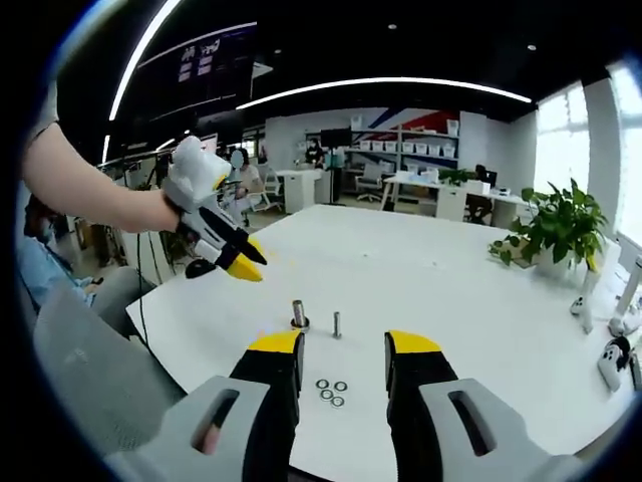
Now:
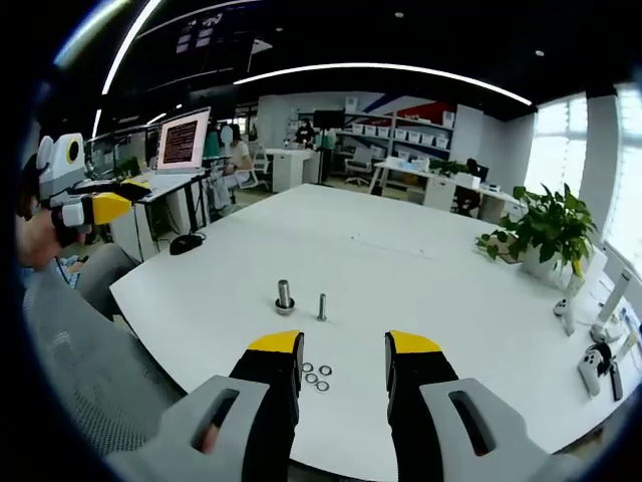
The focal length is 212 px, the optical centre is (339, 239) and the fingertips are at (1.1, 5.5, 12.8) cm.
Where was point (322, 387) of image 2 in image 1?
[337, 402]
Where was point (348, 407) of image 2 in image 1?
[362, 420]
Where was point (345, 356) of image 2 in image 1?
[360, 372]
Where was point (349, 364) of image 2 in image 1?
[363, 379]
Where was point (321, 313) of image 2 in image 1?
[336, 331]
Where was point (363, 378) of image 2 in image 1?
[374, 390]
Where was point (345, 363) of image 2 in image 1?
[360, 378]
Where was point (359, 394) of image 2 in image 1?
[373, 407]
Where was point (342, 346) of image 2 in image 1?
[357, 362]
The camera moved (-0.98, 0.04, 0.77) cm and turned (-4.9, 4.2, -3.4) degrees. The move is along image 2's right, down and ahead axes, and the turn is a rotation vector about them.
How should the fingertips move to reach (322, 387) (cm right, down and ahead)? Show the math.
Same point in image 1: (337, 402)
Lens distortion: too large to triangulate
Estimated depth ≈ 24.2 cm
Right of the camera ≈ -2.4 cm
Down from the camera ≈ 20.6 cm
Offset = (right, down, depth) - fingertips = (-2.4, 20.6, 24.2) - (1.1, 5.5, 12.8) = (-3.5, 15.1, 11.4) cm
Would closing now pinch that exact spot? no
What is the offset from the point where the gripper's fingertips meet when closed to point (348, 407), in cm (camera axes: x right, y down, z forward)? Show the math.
Same point in image 1: (362, 420)
Lens distortion: too large to triangulate
Estimated depth ≈ 21.6 cm
Right of the camera ≈ 1.2 cm
Down from the camera ≈ 22.3 cm
Offset = (right, down, depth) - fingertips = (1.2, 22.3, 21.6) - (1.1, 5.5, 12.8) = (0.1, 16.8, 8.8) cm
Would closing now pinch that exact spot? no
